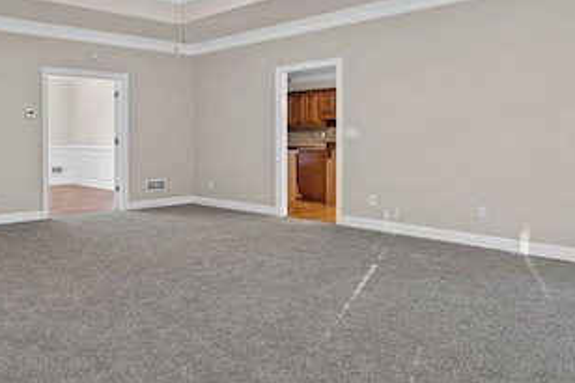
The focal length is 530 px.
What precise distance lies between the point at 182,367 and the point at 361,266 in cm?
241

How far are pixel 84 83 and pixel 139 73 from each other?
12.3 feet

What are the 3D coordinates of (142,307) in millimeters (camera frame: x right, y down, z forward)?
(-936, 735, 3373)

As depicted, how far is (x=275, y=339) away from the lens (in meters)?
2.98

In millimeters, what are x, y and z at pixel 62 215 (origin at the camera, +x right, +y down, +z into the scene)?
(-3086, 342, 6938)

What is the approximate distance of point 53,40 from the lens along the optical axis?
6545 millimetres

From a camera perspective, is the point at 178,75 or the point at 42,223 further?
the point at 178,75

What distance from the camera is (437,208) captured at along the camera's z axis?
5994 millimetres

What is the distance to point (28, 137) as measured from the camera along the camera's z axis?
641 centimetres

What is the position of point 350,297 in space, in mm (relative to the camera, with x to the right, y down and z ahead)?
(380, 700, 3813)

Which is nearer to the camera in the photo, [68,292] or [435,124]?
[68,292]

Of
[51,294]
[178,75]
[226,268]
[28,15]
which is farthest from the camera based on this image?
[178,75]

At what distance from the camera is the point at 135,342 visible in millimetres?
2798

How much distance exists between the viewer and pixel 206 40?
7878mm

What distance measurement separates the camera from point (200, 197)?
8.50 m

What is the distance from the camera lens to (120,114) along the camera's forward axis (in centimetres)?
748

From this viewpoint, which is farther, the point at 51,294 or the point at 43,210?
the point at 43,210

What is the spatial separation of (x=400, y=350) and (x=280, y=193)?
15.0 ft

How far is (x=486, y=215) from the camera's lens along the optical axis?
5.67 meters

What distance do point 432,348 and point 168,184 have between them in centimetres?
589

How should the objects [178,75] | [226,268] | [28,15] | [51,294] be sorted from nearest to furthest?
[51,294] → [226,268] → [28,15] → [178,75]

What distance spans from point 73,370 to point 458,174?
4.44 meters

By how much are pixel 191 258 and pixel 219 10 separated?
3194mm
